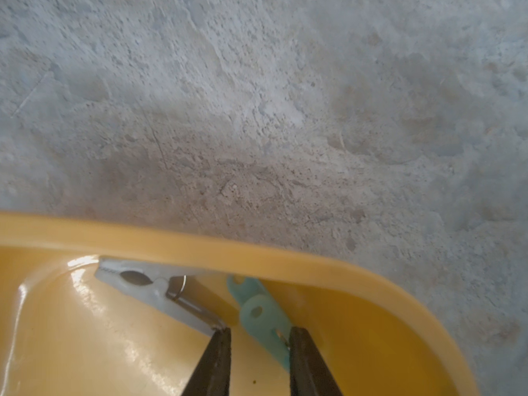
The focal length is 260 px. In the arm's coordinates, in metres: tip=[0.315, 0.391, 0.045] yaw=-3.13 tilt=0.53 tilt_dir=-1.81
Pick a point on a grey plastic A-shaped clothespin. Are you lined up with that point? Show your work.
Grey plastic A-shaped clothespin: at (150, 282)
Spot straight below the gripper: (257, 323)
Error right in the picture ≈ -0.042 m
Error up in the picture ≈ 0.017 m
Picture right, in the arm's axes = (cos(yaw), sin(yaw)) = (cos(-3.13), sin(-3.13)) = (-1.000, -0.012)
Picture up, in the arm's axes = (-sin(yaw), cos(yaw)) = (0.012, -1.000)
Move = error right × picture right + error up × picture up = -0.042 × (-1.000, -0.012) + 0.017 × (0.012, -1.000) = (0.042, -0.016) m
Target = tip + move = (0.315, 0.391) + (0.042, -0.016) = (0.357, 0.375) m
Distance to move = √(0.042² + (-0.016)²) = 0.045 m
Lined up (within 0.02 m)? 0.045 ≥ 0.02, so no
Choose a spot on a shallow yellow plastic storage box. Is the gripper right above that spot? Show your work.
Shallow yellow plastic storage box: at (17, 334)
Spot straight below the gripper: (257, 323)
Error right in the picture ≈ -0.093 m
Error up in the picture ≈ -0.002 m
Picture right, in the arm's axes = (cos(yaw), sin(yaw)) = (cos(-3.13), sin(-3.13)) = (-1.000, -0.012)
Picture up, in the arm's axes = (-sin(yaw), cos(yaw)) = (0.012, -1.000)
Move = error right × picture right + error up × picture up = -0.093 × (-1.000, -0.012) + (-0.002) × (0.012, -1.000) = (0.093, 0.003) m
Target = tip + move = (0.315, 0.391) + (0.093, 0.003) = (0.408, 0.394) m
Distance to move = √(0.093² + 0.003²) = 0.093 m
Lined up (within 0.02 m)? 0.093 ≥ 0.02, so no
